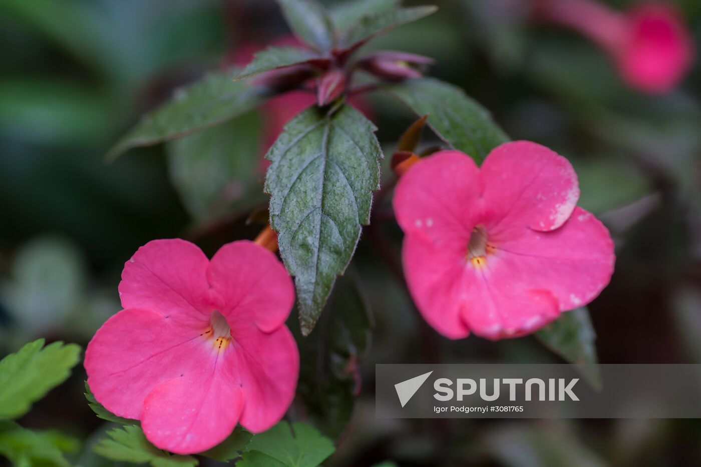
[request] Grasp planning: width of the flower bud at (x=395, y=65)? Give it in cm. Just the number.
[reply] 0.6
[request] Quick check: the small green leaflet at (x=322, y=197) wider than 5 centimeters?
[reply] No.
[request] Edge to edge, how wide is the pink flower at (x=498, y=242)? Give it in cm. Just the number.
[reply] 4.1
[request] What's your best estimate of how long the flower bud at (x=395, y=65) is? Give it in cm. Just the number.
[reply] 1.6
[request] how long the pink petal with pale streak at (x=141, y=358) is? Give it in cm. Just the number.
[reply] 2.4
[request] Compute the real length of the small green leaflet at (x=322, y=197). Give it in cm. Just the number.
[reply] 4.2
